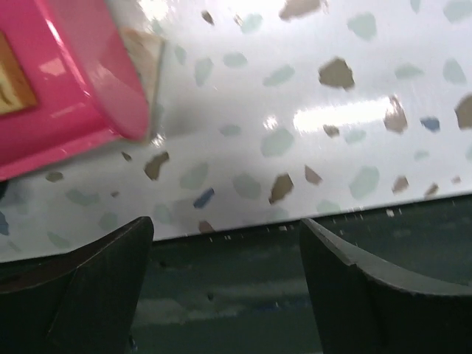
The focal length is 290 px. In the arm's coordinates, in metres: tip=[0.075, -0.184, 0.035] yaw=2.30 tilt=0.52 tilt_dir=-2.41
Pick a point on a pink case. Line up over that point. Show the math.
Pink case: at (66, 43)
Going straight down, the gripper lands at: (226, 205)
Error right in the image ≈ -0.046 m
Error up in the image ≈ 0.082 m
Image right, in the arm's axes = (cos(yaw), sin(yaw)) = (cos(2.30), sin(2.30)) = (-0.666, 0.746)
Image up, in the arm's axes = (-sin(yaw), cos(yaw)) = (-0.746, -0.666)
Move = error right × image right + error up × image up = -0.046 × (-0.666, 0.746) + 0.082 × (-0.746, -0.666) = (-0.031, -0.089) m
New position = tip + move = (0.075, -0.184) + (-0.031, -0.089) = (0.044, -0.273) m
Distance to move = √((-0.031)² + (-0.089)²) = 0.094 m
Lined up before the move (within 0.02 m)? 0.094 ≥ 0.02, so no
